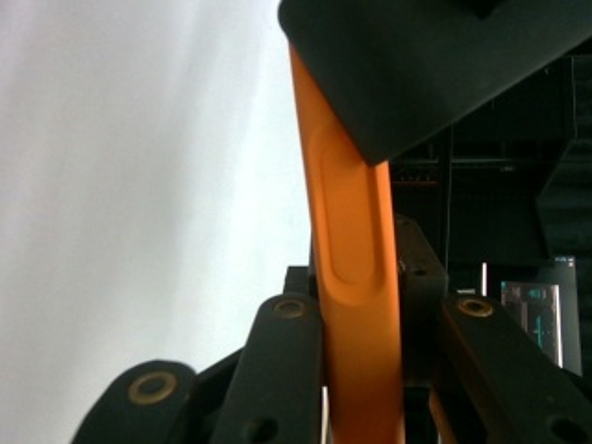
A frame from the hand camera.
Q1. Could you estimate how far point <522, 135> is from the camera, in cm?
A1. Roughly 139.1 cm

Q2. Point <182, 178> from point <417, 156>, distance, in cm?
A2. Roughly 198.0 cm

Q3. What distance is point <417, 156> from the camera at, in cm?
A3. Roughly 204.5 cm

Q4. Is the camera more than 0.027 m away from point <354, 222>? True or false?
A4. True

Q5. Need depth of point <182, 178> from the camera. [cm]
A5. Roughly 21.7 cm

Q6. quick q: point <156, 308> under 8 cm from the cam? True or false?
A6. False

